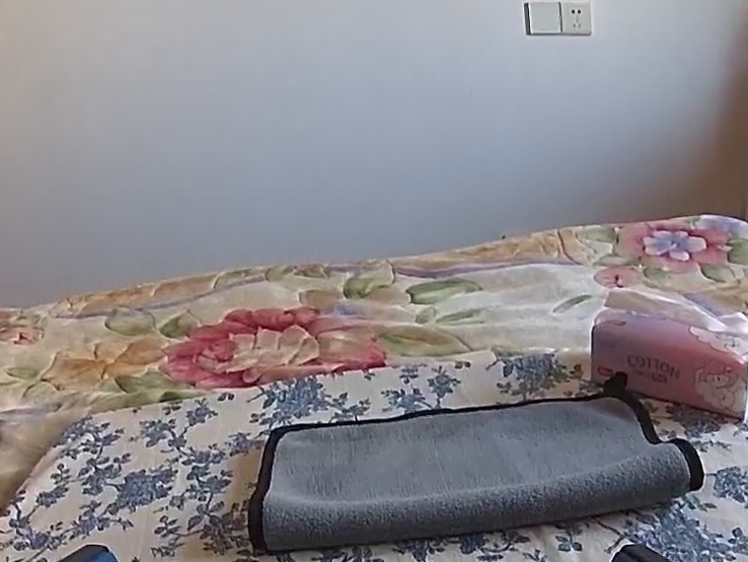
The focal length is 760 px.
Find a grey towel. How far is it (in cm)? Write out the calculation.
Pixel: (438, 450)
Endpoints: (254, 493), (692, 447)
Apparent size = sqrt((692 - 254)**2 + (493 - 447)**2) = 440 px
Physical size ~ 29.2 cm
Distance from the camera = focal length * physical size / apparent size = 760 * 29.2 / 440 = 50.4 cm
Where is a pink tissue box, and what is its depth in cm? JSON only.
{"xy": [725, 372], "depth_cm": 57.2}
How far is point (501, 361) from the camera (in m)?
0.72
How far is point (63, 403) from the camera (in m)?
0.78
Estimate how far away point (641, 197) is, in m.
1.89
